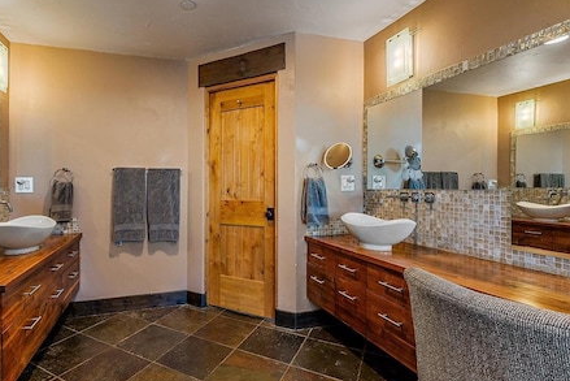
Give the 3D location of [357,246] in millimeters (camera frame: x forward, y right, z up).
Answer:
(2124, 472, -393)

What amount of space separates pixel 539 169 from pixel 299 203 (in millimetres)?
1386

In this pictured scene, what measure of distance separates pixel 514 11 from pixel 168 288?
3118 mm

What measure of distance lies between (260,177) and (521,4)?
6.06 ft

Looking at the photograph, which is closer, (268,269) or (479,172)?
(479,172)

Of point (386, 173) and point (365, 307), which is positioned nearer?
point (365, 307)

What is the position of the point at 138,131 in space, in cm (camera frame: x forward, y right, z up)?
(259, -141, 55)

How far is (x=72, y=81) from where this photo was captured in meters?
2.35

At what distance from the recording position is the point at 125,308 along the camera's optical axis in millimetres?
2497

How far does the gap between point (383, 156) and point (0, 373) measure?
2685 millimetres

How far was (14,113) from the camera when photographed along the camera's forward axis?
7.09ft

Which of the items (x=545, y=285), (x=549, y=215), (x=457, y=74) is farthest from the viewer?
(x=457, y=74)

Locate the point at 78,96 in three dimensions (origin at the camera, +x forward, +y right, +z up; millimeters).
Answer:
(2373, -1874, 843)

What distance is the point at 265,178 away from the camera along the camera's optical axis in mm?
2571

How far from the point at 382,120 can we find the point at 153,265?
7.90 ft

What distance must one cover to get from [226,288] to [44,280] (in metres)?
1.49

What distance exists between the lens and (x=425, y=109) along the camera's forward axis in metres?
2.21

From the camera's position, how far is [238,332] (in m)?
2.28

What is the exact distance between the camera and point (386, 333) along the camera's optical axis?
67.1 inches

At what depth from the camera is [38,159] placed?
2231mm

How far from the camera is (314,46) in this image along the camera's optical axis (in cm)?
252

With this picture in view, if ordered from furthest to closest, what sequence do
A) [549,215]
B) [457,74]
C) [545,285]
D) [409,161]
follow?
[409,161] → [457,74] → [549,215] → [545,285]
